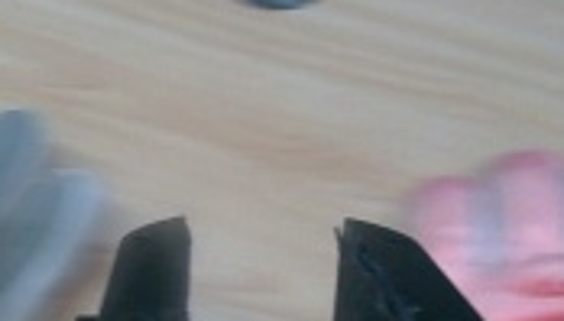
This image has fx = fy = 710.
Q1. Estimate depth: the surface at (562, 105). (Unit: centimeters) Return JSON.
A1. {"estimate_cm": 31.9}

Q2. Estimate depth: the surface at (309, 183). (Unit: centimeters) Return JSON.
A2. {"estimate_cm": 27.6}

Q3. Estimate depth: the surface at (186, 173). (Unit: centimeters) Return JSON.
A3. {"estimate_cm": 27.3}

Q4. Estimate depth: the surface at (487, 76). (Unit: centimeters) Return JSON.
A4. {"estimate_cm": 32.7}

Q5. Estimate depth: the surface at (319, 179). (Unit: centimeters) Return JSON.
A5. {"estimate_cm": 27.7}

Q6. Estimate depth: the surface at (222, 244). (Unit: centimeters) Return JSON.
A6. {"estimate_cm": 25.2}

